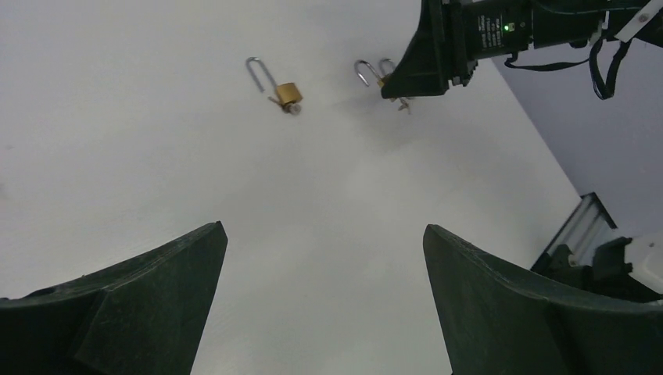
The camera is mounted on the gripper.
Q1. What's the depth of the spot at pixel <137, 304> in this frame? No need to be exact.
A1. 8 centimeters

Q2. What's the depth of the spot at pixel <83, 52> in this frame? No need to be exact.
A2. 35 centimeters

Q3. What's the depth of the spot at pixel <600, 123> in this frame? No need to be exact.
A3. 69 centimeters

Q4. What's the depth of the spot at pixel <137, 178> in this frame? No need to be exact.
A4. 33 centimeters

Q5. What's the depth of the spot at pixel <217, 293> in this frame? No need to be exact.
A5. 34 centimeters

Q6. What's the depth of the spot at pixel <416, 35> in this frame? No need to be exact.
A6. 34 centimeters

